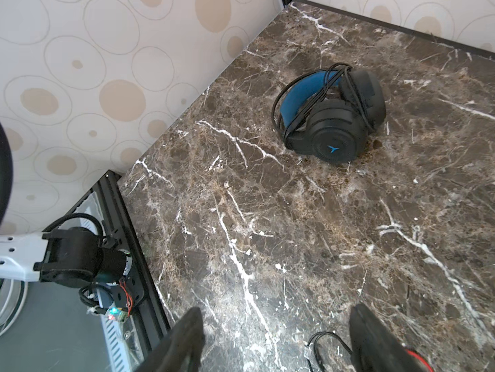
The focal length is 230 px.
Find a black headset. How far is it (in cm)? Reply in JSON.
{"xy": [332, 127], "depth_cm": 33.5}
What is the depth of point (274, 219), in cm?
41.5
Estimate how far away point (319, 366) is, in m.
0.31
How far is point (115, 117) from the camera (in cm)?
60.9
